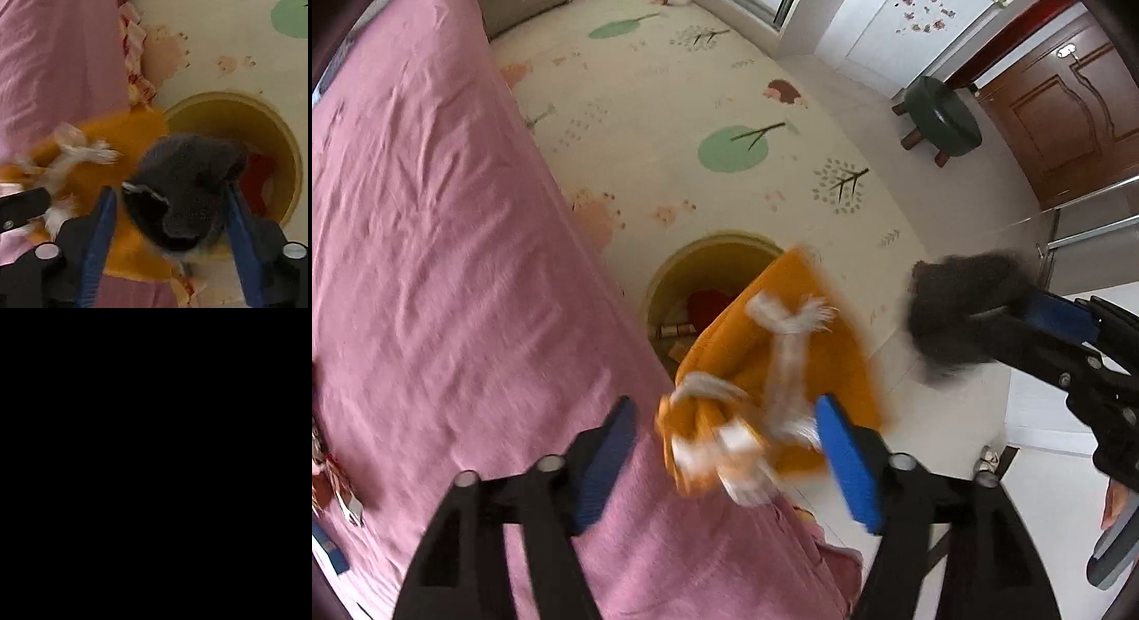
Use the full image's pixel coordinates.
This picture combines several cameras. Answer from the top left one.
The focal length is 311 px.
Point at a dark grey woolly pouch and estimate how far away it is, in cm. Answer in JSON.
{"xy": [186, 185], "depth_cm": 12.5}
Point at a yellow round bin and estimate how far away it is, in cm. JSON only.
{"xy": [287, 150], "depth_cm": 48.7}
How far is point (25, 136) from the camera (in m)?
0.310
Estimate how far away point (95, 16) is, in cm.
49.3
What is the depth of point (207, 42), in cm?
83.6
